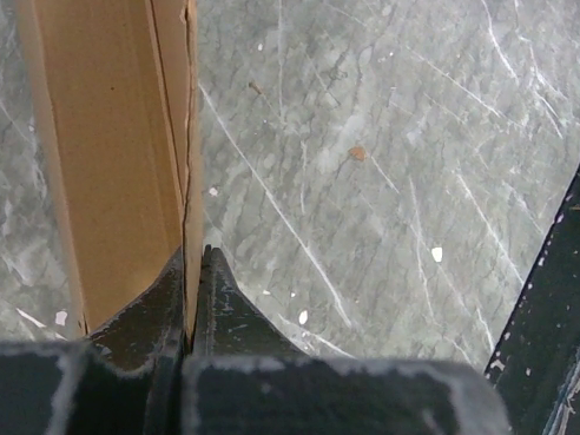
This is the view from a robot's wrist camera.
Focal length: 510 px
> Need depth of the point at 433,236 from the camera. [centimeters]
About 36.1 cm.
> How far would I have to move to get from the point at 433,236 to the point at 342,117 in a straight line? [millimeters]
About 102 mm.
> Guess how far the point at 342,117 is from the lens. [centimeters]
About 34.1 cm.
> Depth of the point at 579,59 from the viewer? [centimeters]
About 42.8 cm.
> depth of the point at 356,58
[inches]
About 13.7 in.
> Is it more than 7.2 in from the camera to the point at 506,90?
Yes.
